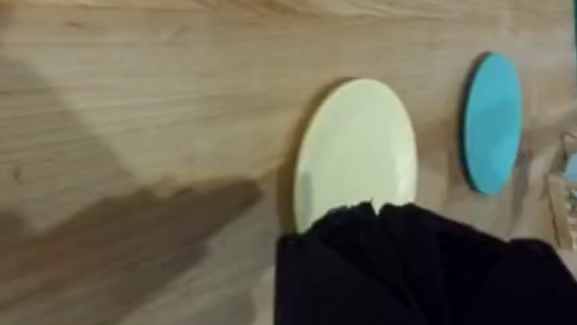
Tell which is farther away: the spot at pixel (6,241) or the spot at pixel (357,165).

The spot at pixel (357,165)

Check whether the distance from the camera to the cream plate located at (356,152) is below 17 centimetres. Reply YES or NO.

NO

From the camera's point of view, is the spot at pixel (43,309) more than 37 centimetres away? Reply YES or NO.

NO

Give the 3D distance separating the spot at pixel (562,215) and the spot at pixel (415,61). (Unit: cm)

37.6 centimetres

